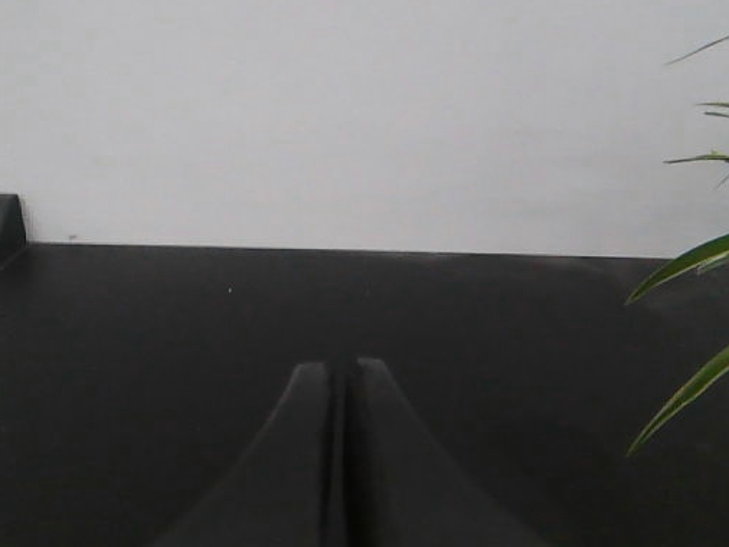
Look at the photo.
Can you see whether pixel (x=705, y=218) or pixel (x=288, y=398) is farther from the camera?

pixel (x=705, y=218)

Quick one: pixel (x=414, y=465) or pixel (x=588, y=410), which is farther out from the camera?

pixel (x=588, y=410)

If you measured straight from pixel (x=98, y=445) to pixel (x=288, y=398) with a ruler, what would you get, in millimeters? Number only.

500

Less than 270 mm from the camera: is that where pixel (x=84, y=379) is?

No

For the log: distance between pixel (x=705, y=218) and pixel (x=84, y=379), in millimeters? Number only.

786

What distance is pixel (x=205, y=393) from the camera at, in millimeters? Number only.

620

